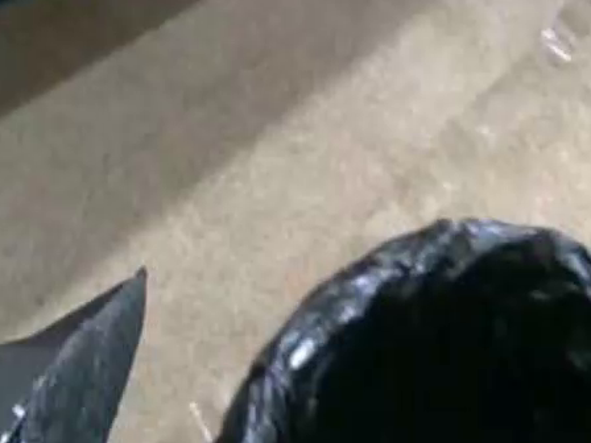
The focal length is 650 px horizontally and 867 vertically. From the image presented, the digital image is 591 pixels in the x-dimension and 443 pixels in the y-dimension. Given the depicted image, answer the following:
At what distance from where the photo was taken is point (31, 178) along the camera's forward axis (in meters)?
0.591

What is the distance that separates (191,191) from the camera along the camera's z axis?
2.035ft

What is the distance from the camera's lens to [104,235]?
572mm

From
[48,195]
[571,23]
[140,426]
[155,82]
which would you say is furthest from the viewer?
[571,23]

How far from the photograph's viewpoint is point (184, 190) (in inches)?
24.33

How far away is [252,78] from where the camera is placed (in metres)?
0.721

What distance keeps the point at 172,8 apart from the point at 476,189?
375mm

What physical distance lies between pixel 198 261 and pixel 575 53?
0.646m

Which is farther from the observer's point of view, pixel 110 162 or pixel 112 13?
pixel 112 13

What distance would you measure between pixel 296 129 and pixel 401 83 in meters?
0.162

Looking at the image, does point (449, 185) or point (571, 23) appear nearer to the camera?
point (449, 185)

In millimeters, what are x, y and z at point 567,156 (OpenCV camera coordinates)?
(346, -62, 793)

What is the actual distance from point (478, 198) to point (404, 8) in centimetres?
25.6

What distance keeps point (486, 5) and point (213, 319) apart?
1.944 feet

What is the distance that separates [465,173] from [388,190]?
0.343ft

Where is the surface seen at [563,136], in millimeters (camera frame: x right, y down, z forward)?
(348, -82, 811)

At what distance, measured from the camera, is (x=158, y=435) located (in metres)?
0.487

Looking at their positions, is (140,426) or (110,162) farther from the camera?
(110,162)

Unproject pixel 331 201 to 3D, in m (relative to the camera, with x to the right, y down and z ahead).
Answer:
(0.039, -0.014, 0.655)

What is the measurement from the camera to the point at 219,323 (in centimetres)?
55.0

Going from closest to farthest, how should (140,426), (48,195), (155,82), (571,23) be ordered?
(140,426) → (48,195) → (155,82) → (571,23)

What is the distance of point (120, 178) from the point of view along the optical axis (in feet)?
2.002

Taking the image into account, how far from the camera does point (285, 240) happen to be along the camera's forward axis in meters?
0.615
